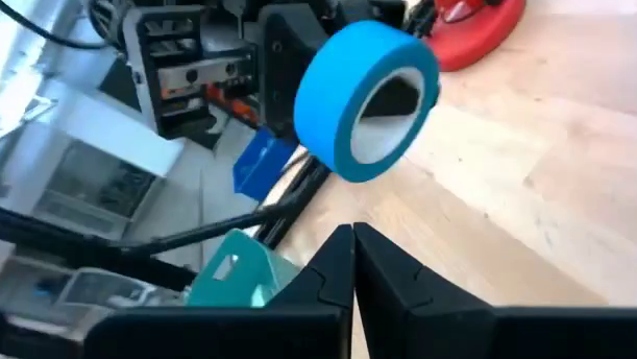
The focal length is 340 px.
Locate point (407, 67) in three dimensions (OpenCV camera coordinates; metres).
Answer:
(0.034, -0.043, 0.130)

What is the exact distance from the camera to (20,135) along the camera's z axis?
394.4cm

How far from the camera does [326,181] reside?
62.4 centimetres

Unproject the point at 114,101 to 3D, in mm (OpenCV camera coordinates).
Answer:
(-2580, -981, 4236)

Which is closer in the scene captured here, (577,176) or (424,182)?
(577,176)

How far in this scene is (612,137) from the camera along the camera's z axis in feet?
0.949

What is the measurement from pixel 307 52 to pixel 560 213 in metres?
0.269

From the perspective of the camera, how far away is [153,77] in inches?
5.81

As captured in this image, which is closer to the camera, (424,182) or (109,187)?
(424,182)

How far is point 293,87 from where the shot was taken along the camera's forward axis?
0.180m

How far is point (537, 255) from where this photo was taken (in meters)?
0.293

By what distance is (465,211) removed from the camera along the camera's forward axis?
36.9 cm

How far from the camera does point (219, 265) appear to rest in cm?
57.4

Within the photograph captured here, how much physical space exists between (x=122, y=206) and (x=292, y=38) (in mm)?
5148

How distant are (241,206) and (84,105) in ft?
8.822

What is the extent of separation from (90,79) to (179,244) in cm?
451.3

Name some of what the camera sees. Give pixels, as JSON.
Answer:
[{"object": "roll", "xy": [364, 98]}]

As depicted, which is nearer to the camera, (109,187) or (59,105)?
(59,105)
